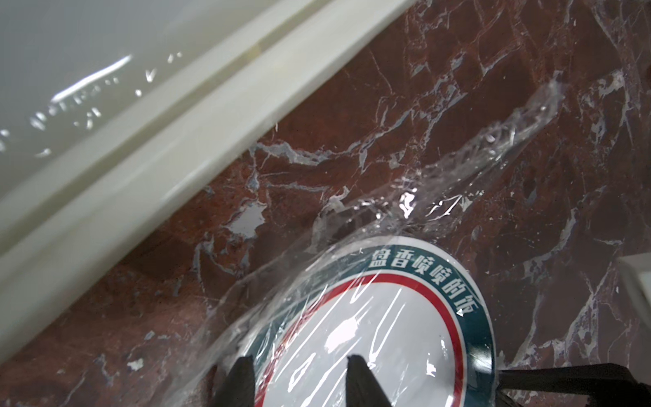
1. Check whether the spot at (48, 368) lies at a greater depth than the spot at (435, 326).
No.
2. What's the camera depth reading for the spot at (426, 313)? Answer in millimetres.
184 mm.
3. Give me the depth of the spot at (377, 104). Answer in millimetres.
173 mm.
